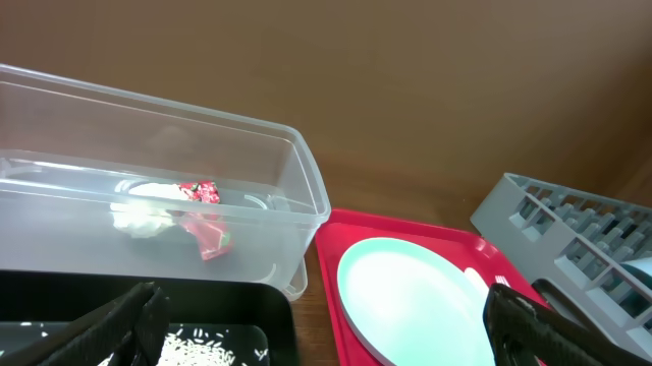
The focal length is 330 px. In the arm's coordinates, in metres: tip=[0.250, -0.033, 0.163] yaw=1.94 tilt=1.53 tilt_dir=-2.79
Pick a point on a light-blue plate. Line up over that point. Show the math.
Light-blue plate: at (413, 301)
Going straight down, the gripper lands: below the image
Gap right in the image ≈ 0.156 m
Gap up in the image ≈ 0.187 m
Image right, in the arm's axes = (cos(yaw), sin(yaw)) = (cos(1.94), sin(1.94)) = (-0.361, 0.933)
Image up, in the arm's axes = (-sin(yaw), cos(yaw)) = (-0.933, -0.361)
Move = gap right × image right + gap up × image up = 0.156 × (-0.361, 0.933) + 0.187 × (-0.933, -0.361) = (-0.231, 0.078) m
Goal = tip + move = (0.250, -0.033) + (-0.231, 0.078) = (0.019, 0.045) m
Distance to move = √((-0.231)² + 0.078²) = 0.244 m
Lined up before moving (within 0.02 m)? 0.244 ≥ 0.02, so no
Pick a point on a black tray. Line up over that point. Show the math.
Black tray: at (46, 298)
Going straight down, the gripper lands: below the image
Gap right in the image ≈ -0.147 m
Gap up in the image ≈ 0.087 m
Image right, in the arm's axes = (cos(yaw), sin(yaw)) = (cos(1.94), sin(1.94)) = (-0.361, 0.933)
Image up, in the arm's axes = (-sin(yaw), cos(yaw)) = (-0.933, -0.361)
Move = gap right × image right + gap up × image up = -0.147 × (-0.361, 0.933) + 0.087 × (-0.933, -0.361) = (-0.028, -0.169) m
Goal = tip + move = (0.250, -0.033) + (-0.028, -0.169) = (0.222, -0.202) m
Distance to move = √((-0.028)² + (-0.169)²) = 0.171 m
Lined up before moving (within 0.02 m)? 0.171 ≥ 0.02, so no
